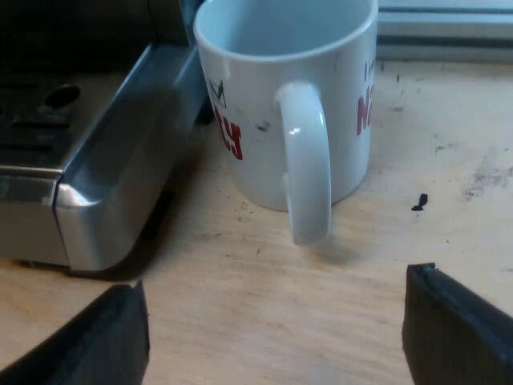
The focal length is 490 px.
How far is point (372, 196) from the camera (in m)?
0.262
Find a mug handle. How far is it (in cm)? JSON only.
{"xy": [305, 132], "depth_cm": 18.6}
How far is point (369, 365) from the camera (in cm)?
20.1
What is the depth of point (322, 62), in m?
0.197
